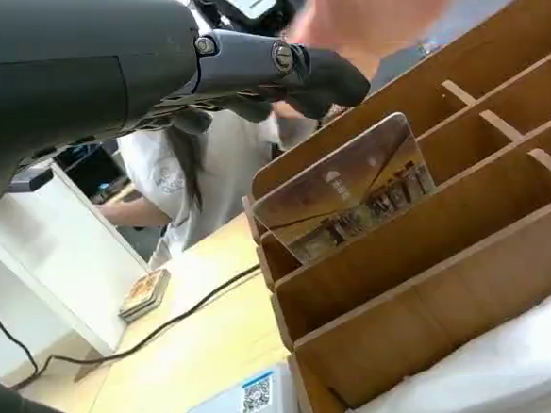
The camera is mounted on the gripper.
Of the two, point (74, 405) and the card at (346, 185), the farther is point (74, 405).
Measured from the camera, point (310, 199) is 13.2 centimetres away.
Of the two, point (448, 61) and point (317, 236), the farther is point (448, 61).
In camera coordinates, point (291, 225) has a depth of 13.8 centimetres.
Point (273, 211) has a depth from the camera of 13.3 centimetres.
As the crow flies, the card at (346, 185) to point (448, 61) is 8.5 centimetres.
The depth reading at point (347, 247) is 14.6 centimetres.
